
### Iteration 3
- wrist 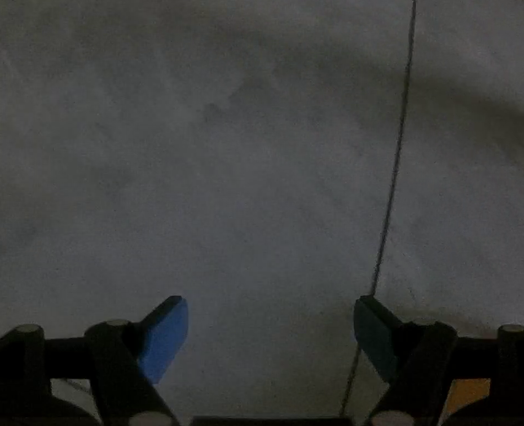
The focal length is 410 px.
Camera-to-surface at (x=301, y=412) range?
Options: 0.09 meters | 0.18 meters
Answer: 0.18 meters
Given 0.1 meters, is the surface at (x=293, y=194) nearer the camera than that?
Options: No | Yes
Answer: No
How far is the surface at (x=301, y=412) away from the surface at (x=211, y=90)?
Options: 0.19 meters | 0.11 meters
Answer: 0.19 meters

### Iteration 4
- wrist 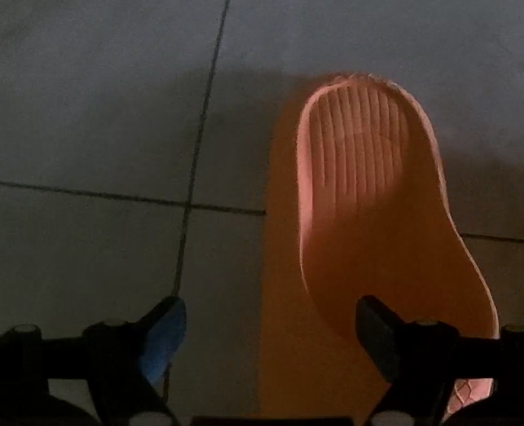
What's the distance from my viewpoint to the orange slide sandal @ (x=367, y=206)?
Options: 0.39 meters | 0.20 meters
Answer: 0.20 meters
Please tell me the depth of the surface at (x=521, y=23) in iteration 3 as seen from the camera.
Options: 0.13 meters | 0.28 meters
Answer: 0.28 meters
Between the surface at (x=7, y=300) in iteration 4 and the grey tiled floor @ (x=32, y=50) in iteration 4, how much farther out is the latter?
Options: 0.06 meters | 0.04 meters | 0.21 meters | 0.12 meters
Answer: 0.04 meters
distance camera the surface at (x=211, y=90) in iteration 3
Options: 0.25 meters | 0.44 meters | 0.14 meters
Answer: 0.25 meters
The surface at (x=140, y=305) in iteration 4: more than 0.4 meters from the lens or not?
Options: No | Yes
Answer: No
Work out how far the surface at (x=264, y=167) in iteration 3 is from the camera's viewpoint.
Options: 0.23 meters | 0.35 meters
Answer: 0.23 meters
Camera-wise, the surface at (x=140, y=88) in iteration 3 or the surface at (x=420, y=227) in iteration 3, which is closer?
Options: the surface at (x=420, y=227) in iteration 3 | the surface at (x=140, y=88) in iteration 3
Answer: the surface at (x=420, y=227) in iteration 3
